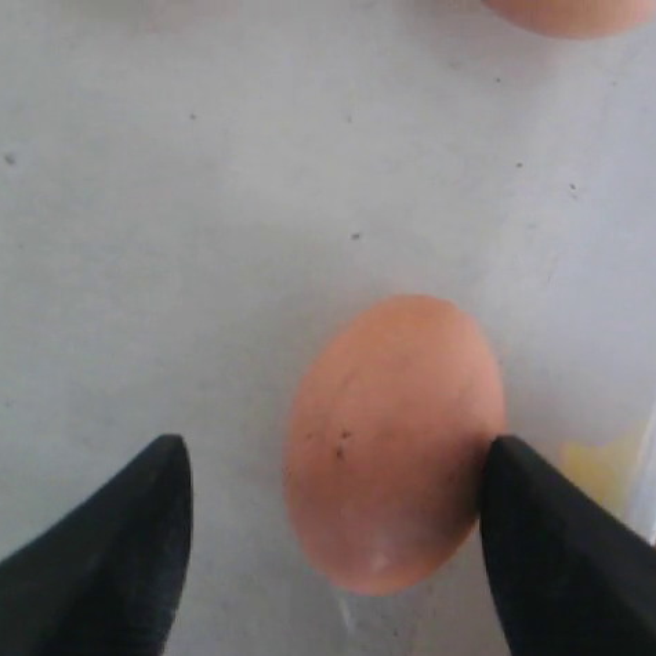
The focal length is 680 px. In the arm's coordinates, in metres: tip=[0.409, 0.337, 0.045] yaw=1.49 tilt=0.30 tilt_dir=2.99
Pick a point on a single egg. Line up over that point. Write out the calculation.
Single egg: at (391, 442)
Spot straight below the gripper: (342, 485)
Offset right in the image ≈ 0.007 m
Offset up in the image ≈ 0.009 m
Image right, in the arm's axes = (cos(yaw), sin(yaw)) = (cos(1.49), sin(1.49)) = (0.081, 0.997)
Image up, in the arm's axes = (-sin(yaw), cos(yaw)) = (-0.997, 0.081)
Move = offset right * image right + offset up * image up = 0.007 * (0.081, 0.997) + 0.009 * (-0.997, 0.081) = (-0.008, 0.008) m
Goal = tip + move = (0.409, 0.337) + (-0.008, 0.008) = (0.401, 0.345) m
Length of the move = sqrt((-0.008)^2 + 0.008^2) = 0.011 m
Lined up before moving (within 0.02 m)? 0.011 < 0.02, so yes
